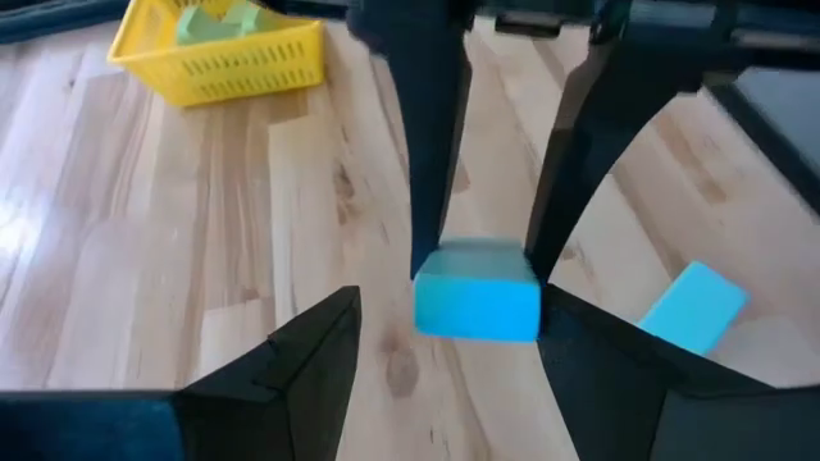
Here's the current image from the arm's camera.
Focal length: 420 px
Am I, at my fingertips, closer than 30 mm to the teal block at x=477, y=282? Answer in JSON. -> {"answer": true}
